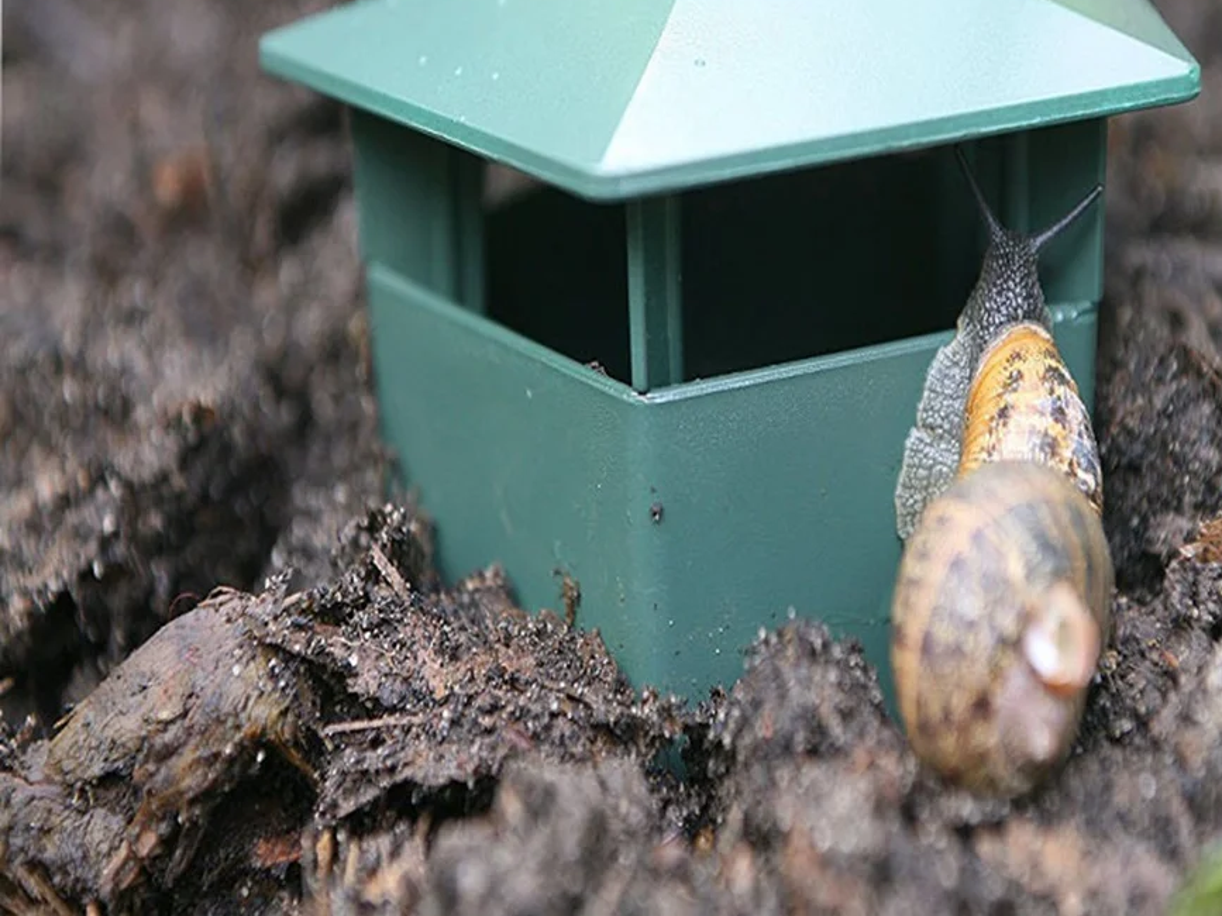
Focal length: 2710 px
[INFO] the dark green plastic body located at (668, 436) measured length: 9 centimeters
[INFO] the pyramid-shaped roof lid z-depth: 34 centimeters
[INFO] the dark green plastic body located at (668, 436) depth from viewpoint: 34 centimeters
